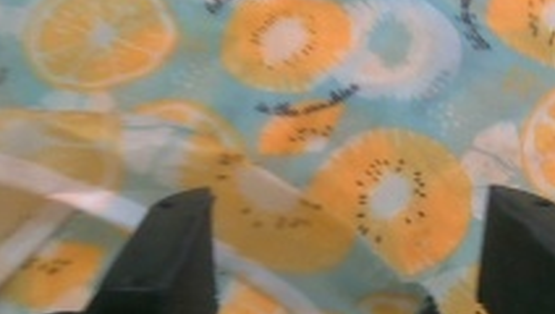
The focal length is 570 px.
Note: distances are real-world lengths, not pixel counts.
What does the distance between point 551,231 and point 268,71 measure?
0.137 meters

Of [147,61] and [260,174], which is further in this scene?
[147,61]

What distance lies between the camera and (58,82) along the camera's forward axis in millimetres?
209

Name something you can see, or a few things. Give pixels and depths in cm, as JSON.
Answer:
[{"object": "cream handle strap", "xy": [14, 168], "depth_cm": 18.8}]

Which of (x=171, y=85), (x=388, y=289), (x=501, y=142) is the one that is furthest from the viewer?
(x=171, y=85)

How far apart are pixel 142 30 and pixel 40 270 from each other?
98mm

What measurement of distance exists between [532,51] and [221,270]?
0.131 m

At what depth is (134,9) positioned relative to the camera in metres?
0.226

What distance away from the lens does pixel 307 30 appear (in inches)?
8.40

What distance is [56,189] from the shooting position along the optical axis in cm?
18.1

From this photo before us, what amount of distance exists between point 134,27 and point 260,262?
4.28 inches

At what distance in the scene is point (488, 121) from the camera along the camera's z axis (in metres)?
0.183

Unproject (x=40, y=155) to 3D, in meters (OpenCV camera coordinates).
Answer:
(-0.078, 0.000, 0.192)

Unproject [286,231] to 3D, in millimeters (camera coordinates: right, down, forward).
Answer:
(3, 22, 170)

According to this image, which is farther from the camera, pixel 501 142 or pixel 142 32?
pixel 142 32

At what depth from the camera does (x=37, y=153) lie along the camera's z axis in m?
0.192

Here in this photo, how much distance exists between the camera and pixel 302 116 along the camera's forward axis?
0.193m

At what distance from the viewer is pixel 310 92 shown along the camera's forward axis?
0.650 feet
